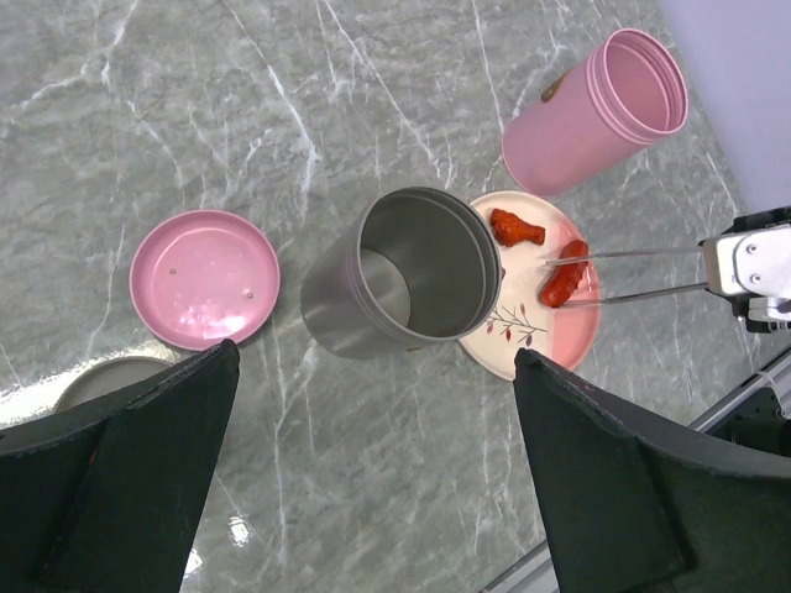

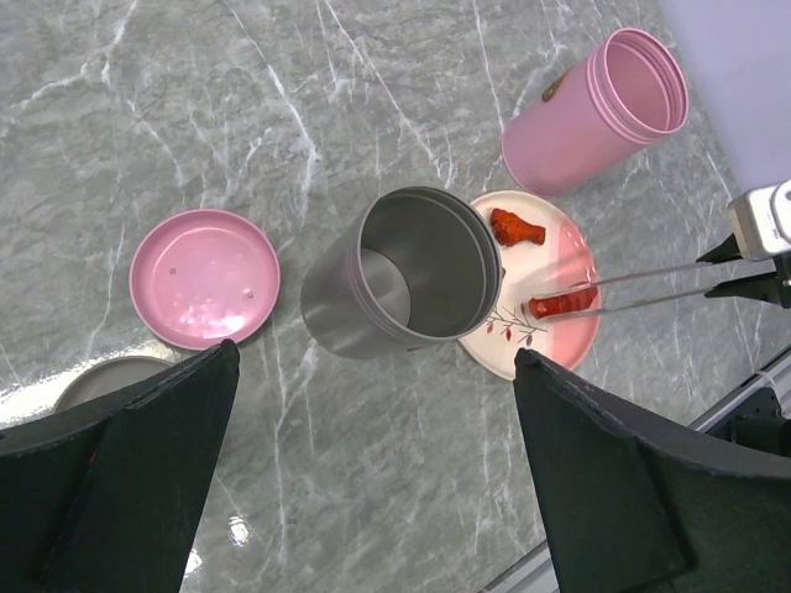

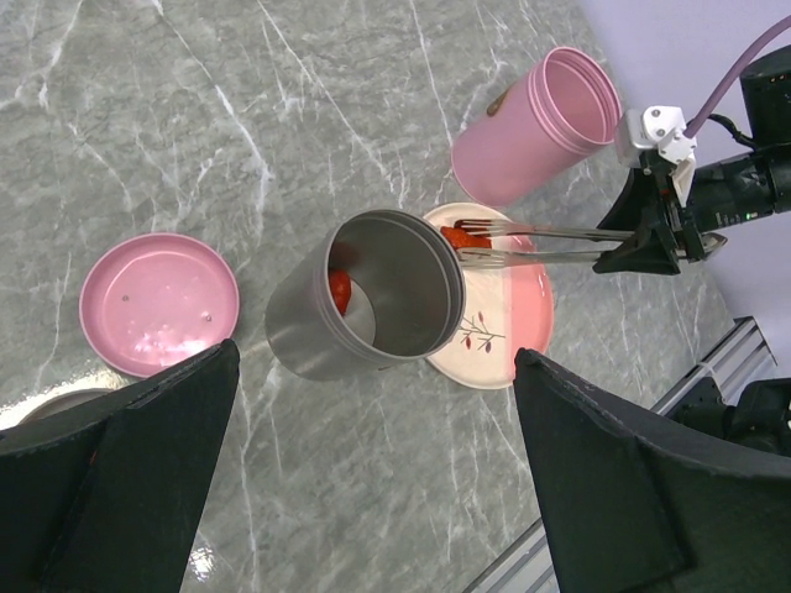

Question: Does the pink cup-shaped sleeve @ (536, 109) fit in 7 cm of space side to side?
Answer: No

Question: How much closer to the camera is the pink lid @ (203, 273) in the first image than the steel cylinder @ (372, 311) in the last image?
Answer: 7.0 cm

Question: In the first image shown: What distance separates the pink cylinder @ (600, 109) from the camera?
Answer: Approx. 43.2 cm

